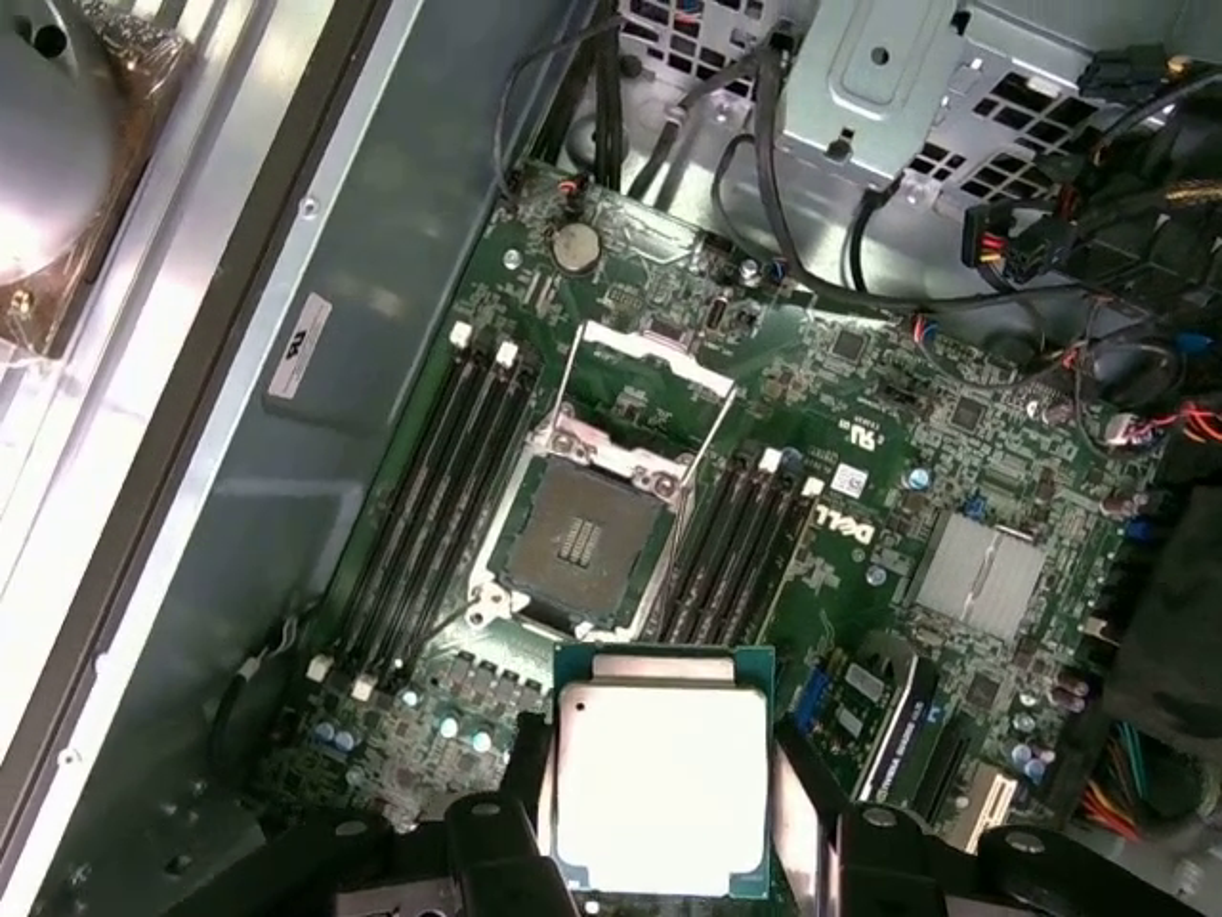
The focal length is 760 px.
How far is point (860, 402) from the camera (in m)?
0.32
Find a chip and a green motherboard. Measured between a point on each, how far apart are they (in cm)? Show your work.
Chip: pixel (969, 411), depth ~ 32.1 cm
Green motherboard: pixel (652, 447), depth ~ 32.2 cm
Difference across the image ~ 13.6 cm
Depth difference = 32.2 - 32.1 = 0.1 cm
Total distance = sqrt(difference across the image**2 + depth difference**2) = sqrt(13.6**2 + 0.1**2) = 13.6 cm
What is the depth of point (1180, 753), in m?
0.27
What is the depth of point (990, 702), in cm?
31.9
